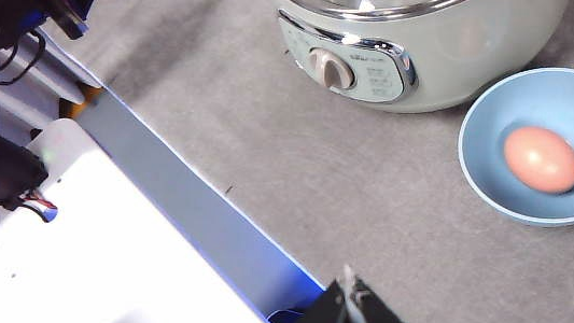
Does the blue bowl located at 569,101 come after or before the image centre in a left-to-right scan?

after

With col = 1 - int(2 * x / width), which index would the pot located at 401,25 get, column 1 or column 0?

column 0

